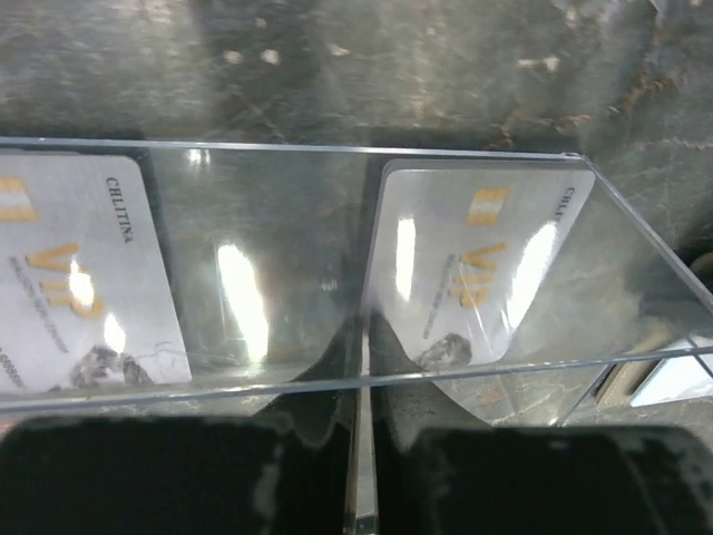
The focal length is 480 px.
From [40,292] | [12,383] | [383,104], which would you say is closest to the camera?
[383,104]

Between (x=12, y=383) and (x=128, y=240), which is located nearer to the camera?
(x=128, y=240)

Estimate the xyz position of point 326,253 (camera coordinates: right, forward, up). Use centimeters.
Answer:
(-0.8, 13.5, 0.4)

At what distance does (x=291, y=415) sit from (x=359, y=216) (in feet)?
0.21

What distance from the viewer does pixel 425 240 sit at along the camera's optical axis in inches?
5.31

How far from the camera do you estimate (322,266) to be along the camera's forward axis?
0.14 metres

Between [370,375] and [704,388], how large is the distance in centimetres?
21.3

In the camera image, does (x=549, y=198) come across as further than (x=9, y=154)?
Yes

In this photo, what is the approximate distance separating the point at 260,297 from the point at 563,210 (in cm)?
9.1

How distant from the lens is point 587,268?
159 millimetres

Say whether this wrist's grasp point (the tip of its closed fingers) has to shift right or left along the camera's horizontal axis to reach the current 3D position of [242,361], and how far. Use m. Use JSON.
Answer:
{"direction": "left", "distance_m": 0.041}

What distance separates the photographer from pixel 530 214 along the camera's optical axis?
5.29 inches

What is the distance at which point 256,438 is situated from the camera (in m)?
0.03

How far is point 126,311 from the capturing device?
5.43 inches

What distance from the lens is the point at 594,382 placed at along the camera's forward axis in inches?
8.78

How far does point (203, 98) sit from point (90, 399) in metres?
0.12

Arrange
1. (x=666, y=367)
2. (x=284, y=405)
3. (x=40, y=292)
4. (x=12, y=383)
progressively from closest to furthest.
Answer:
1. (x=284, y=405)
2. (x=40, y=292)
3. (x=12, y=383)
4. (x=666, y=367)

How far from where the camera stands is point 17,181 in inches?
4.22

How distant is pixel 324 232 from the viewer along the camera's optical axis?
0.426 feet

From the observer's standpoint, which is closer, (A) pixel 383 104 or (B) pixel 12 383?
(A) pixel 383 104

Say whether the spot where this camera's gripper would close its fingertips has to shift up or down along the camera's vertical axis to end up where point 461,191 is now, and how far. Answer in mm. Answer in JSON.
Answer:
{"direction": "up", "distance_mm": 39}

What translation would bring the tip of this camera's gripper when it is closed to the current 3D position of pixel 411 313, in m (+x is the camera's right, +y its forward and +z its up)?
(0.015, 0.003, 0.004)

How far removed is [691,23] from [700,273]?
9.4 cm

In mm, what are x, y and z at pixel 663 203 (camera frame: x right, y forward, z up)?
(93, 142, 19)

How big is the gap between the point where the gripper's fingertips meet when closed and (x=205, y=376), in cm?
6.0

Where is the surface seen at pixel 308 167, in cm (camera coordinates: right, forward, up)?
(-1.1, 11.5, 2.4)
